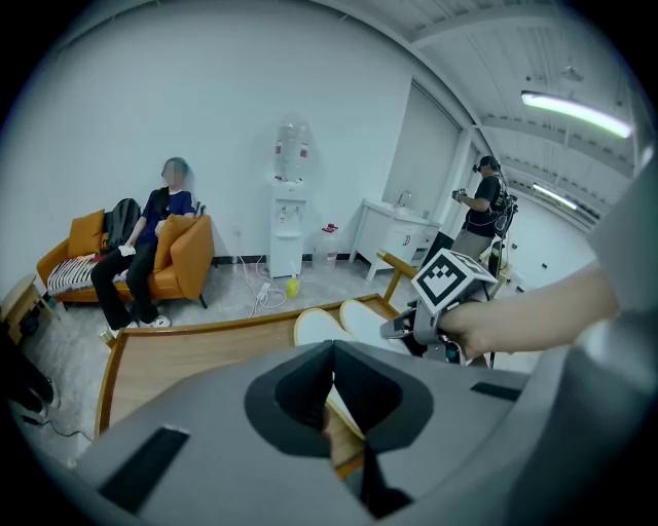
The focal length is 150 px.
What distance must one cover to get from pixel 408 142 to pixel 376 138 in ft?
1.87

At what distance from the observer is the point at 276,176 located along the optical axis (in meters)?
1.08

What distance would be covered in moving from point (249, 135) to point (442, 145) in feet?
8.63

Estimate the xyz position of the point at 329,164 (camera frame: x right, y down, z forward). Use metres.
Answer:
(0.012, -0.949, 1.310)

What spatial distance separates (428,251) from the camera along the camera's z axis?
188.6cm

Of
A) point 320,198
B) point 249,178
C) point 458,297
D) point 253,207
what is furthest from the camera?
point 320,198

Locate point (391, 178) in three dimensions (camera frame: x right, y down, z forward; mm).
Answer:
(773, -1072, 1680)

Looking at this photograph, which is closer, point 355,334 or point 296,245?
point 355,334

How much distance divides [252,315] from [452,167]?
352.8 centimetres

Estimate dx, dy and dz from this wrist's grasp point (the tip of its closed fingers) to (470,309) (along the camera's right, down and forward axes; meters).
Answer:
(0.153, -0.003, 0.026)

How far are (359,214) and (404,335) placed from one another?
5.548 feet

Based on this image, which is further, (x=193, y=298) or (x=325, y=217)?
(x=325, y=217)

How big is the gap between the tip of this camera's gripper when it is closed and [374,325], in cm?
25.5

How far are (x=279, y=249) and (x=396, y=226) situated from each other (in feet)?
3.64

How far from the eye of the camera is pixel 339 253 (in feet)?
6.31

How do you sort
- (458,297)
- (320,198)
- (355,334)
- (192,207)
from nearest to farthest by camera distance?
(458,297)
(355,334)
(192,207)
(320,198)

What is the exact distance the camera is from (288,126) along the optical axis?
2.833 ft

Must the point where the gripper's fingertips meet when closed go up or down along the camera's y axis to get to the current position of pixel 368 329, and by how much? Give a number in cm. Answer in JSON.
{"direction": "down", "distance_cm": 8.8}

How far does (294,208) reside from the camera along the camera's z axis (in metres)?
1.16

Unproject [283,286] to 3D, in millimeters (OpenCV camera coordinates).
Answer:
(-405, 189, 1357)

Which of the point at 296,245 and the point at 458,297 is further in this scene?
the point at 296,245

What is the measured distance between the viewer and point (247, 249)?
145.7 centimetres

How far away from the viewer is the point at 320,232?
5.028 feet

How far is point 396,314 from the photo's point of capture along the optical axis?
1.262 feet

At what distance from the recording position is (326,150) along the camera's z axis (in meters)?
1.23

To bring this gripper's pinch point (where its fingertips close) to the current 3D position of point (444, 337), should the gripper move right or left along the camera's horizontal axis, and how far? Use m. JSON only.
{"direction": "right", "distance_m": 0.130}

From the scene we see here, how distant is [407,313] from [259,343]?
10.28 inches
